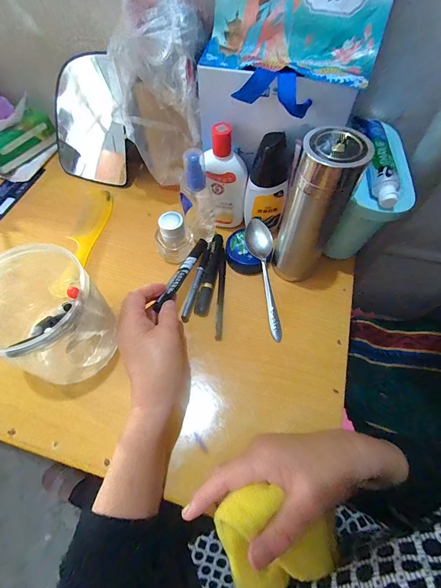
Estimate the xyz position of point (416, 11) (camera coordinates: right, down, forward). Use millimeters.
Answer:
(214, -309, 306)

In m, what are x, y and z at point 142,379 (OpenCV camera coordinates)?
(-0.074, 0.081, 0.265)

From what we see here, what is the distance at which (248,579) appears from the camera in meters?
0.214

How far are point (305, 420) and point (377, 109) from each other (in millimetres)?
427

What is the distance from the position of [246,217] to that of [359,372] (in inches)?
17.48

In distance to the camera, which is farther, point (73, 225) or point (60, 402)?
point (73, 225)

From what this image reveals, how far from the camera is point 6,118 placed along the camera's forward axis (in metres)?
0.479

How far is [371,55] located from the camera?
0.280 meters

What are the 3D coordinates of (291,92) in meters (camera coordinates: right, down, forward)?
(0.071, -0.201, 0.280)

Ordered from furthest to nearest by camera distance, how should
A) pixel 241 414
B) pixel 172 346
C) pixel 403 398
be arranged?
1. pixel 403 398
2. pixel 241 414
3. pixel 172 346

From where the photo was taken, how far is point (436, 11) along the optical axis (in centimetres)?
29.2

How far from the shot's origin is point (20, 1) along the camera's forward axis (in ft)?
1.277

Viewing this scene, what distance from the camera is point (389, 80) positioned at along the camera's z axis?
0.365 metres

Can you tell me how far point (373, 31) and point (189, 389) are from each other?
419 millimetres

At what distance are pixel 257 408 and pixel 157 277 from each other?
225 millimetres

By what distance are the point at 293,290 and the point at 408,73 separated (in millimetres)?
300

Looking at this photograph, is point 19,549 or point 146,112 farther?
point 19,549

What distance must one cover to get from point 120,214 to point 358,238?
1.213 feet

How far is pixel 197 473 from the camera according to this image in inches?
11.29

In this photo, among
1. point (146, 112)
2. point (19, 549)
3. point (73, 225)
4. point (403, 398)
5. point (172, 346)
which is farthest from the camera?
point (19, 549)

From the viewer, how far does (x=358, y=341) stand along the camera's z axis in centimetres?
63.8

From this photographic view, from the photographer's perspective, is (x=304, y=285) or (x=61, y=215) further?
(x=61, y=215)

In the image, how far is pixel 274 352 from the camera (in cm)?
35.5
